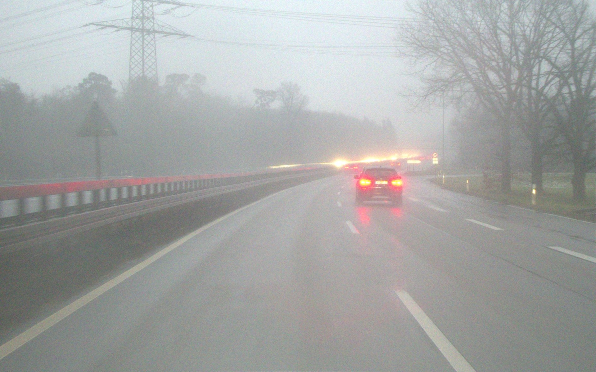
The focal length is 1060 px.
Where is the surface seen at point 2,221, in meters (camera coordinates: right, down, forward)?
(-3.81, 0.50, 13.78)

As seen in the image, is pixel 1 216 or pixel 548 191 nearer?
pixel 1 216

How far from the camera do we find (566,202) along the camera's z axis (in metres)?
47.1

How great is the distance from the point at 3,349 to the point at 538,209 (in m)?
40.7

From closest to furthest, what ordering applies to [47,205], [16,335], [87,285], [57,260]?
1. [16,335]
2. [87,285]
3. [57,260]
4. [47,205]

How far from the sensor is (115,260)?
16605mm

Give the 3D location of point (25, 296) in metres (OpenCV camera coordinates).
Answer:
(-3.02, 1.27, 11.84)

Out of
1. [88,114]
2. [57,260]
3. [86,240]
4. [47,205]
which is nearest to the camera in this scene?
[57,260]

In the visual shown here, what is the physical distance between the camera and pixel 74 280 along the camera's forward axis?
45.3ft

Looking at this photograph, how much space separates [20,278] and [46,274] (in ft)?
2.15

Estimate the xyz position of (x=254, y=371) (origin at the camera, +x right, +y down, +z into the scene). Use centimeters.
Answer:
(-32, 142, 799)

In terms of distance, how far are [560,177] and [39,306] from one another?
3891 cm

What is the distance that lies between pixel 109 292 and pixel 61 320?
7.55 feet

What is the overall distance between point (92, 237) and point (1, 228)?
5346 millimetres

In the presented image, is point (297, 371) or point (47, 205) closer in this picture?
point (297, 371)

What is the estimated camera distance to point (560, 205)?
47.2m

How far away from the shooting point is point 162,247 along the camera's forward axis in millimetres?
19480

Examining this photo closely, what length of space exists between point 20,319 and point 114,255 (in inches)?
260

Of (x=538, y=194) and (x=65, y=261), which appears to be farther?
(x=538, y=194)

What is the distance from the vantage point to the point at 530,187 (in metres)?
47.5

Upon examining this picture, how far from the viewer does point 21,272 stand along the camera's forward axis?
1457 cm

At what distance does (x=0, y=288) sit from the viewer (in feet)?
40.1

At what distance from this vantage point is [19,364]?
8256 millimetres
